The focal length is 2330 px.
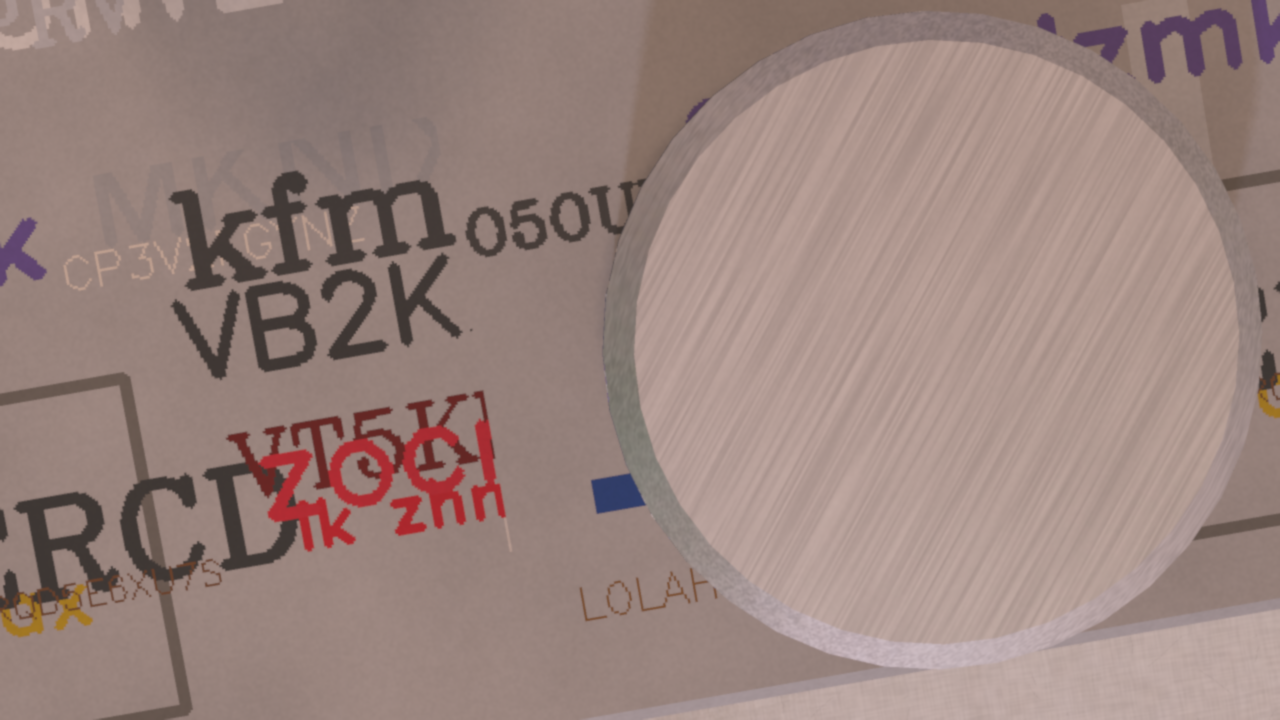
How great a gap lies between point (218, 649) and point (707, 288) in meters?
0.093

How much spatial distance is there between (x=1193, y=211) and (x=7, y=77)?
16.4 cm

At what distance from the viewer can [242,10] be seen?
0.328 m

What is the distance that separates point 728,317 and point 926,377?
0.086ft

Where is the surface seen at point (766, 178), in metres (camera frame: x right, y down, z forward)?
(0.016, -0.023, 0.295)

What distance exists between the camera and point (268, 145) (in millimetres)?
329

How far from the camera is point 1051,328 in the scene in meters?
0.296

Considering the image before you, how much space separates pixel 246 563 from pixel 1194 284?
0.451 ft

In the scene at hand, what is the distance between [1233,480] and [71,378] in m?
0.166

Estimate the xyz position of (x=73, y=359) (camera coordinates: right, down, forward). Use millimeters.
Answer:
(-80, 0, 331)

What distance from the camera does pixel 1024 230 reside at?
29.5 cm

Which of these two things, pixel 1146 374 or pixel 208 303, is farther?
pixel 208 303

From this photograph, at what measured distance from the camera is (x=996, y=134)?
29.4 cm

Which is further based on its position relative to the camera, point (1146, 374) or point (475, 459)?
point (475, 459)

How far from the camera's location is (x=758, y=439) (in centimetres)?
29.7

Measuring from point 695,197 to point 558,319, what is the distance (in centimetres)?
4.3

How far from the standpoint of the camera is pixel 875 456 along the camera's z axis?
297 millimetres

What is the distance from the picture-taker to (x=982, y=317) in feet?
0.970

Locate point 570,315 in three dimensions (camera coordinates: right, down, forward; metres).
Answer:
(-0.010, -0.006, 0.331)

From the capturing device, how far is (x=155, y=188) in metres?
0.329
